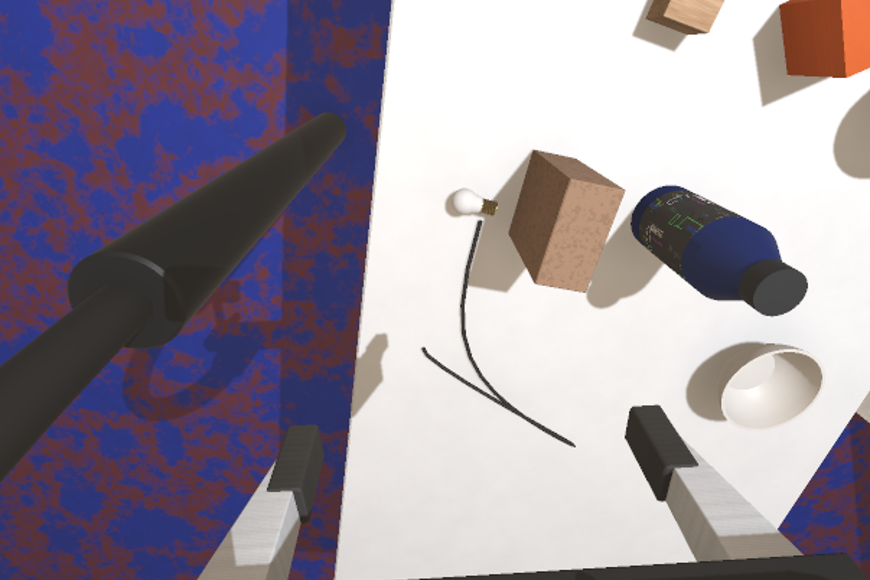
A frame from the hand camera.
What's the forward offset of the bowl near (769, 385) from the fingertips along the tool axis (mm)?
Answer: In the gripper's forward direction, the gap from the tips to the bowl near (769, 385) measures 233 mm.
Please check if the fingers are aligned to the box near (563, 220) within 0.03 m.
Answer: no
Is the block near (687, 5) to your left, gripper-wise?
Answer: no
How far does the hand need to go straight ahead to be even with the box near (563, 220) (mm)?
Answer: Ignoring sideways offset, the box near (563, 220) is ahead of the fingertips along the gripper's axis by 153 mm.
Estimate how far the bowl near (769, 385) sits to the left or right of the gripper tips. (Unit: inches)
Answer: Lining my fingers up with the bowl near (769, 385) takes a sideways move of 12.6 in to the right.
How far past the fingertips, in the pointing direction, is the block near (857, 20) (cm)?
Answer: The block near (857, 20) lies ahead of the gripper tips, along the gripper axis, by 20.0 cm.
